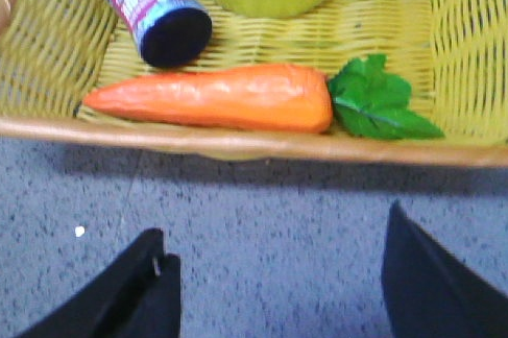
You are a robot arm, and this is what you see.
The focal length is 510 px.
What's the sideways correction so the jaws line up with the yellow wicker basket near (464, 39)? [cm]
Right 11.3 cm.
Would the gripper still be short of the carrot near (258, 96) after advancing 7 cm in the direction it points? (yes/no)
Yes.
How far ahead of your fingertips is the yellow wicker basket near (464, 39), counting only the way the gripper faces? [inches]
8.2 in.
